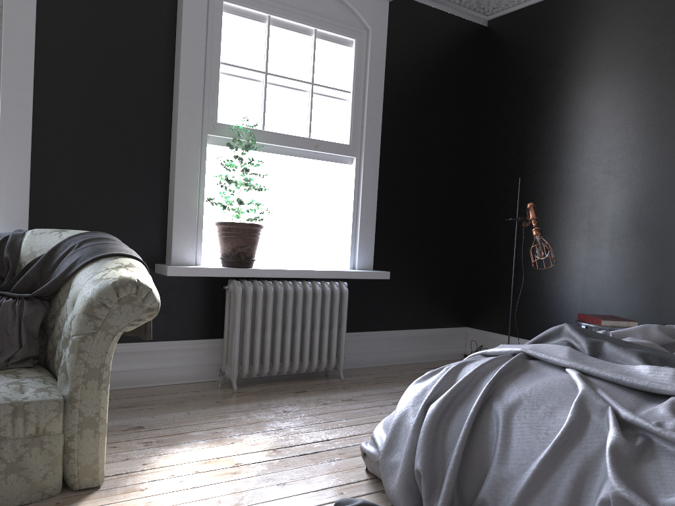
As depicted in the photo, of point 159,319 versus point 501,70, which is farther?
point 501,70

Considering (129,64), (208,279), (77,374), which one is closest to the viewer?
(77,374)

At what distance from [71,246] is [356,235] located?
8.77 feet

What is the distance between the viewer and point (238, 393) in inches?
169

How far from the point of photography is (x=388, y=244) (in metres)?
5.53

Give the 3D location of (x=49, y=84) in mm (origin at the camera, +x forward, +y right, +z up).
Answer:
(3877, -1909, 1195)

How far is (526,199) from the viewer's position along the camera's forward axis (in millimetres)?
5589

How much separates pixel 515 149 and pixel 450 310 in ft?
5.69

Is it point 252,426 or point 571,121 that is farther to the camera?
point 571,121

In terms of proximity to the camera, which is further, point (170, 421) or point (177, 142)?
point (177, 142)

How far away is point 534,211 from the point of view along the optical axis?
4659 mm

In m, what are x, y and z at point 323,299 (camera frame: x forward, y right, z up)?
(4.81, -0.12, -0.29)

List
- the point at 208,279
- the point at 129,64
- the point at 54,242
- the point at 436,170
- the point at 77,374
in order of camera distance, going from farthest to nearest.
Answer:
1. the point at 436,170
2. the point at 208,279
3. the point at 129,64
4. the point at 54,242
5. the point at 77,374

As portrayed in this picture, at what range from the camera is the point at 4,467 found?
2375 mm

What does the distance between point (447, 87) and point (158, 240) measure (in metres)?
3.25

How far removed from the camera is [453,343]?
6065 mm

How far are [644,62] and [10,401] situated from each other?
4927 millimetres

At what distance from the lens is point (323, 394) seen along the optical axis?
4.40m

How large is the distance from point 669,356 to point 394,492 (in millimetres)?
1335

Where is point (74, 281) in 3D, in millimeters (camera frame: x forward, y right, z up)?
(2852, -1285, -83)

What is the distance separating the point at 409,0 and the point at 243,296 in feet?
10.6

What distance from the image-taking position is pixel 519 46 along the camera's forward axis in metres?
5.70

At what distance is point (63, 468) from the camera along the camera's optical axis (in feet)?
8.38
